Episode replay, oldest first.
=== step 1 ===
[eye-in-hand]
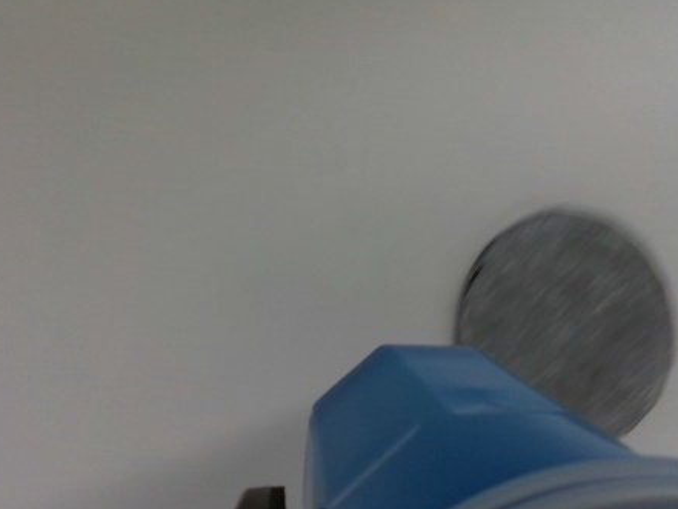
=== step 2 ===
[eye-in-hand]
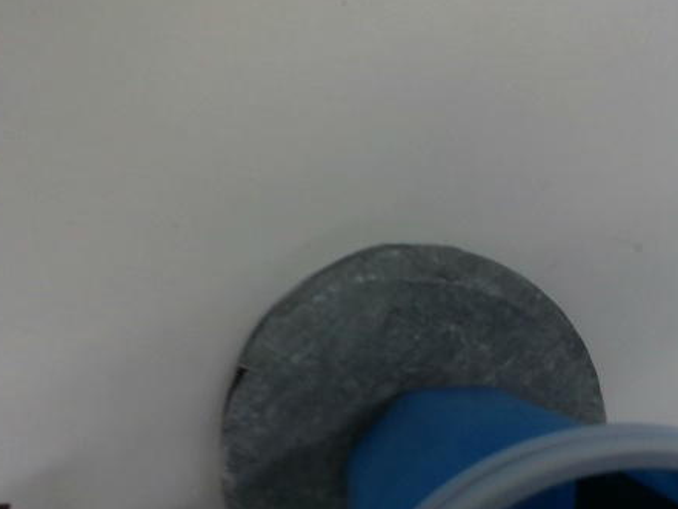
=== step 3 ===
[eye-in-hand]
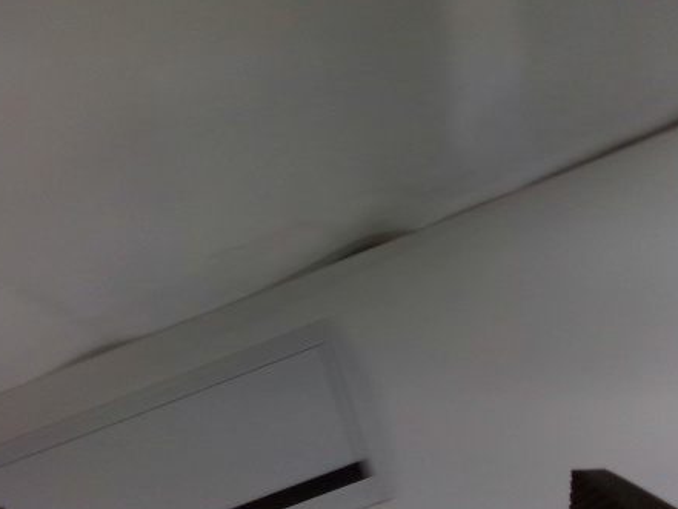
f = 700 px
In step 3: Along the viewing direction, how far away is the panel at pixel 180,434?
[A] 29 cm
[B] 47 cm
B
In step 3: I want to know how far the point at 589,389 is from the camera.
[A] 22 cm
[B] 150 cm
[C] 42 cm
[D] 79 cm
C
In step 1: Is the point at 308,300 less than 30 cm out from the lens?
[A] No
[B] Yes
B
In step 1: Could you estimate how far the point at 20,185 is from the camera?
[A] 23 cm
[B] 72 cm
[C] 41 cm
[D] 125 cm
A
